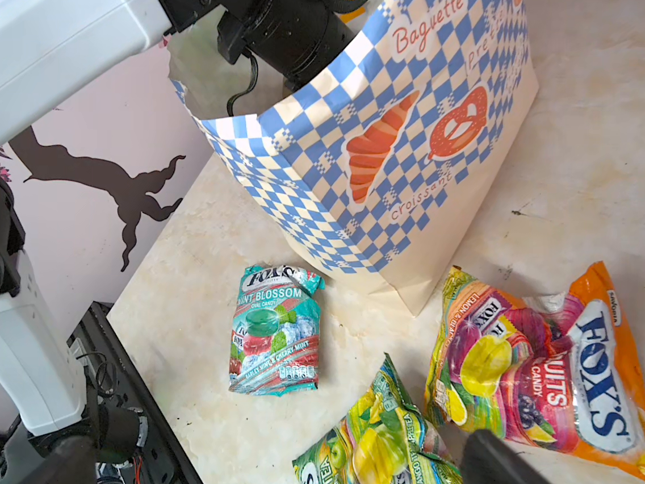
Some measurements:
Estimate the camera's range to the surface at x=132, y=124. 667 mm
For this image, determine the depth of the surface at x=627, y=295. 331 mm
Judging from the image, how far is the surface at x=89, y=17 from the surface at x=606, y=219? 417 mm
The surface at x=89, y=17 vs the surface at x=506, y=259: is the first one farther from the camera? No
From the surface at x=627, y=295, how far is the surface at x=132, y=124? 719 mm
